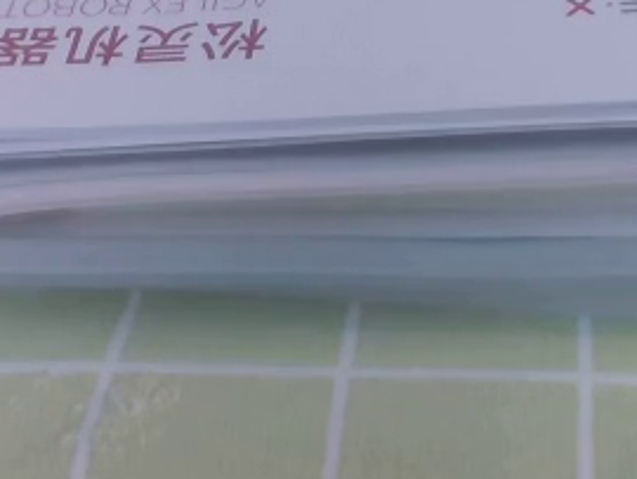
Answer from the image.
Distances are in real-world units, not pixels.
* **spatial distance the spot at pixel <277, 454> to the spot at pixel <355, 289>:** 0.04 m
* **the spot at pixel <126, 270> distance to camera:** 0.29 m
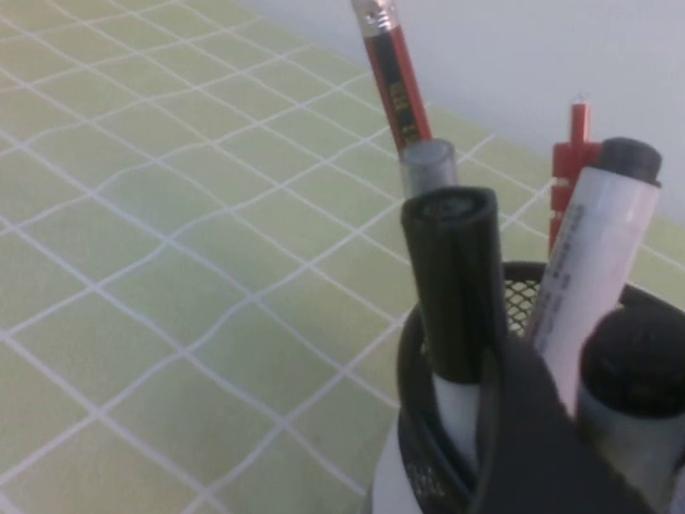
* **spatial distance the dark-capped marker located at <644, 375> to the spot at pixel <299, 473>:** 0.17 m
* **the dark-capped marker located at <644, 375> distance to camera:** 0.10 m
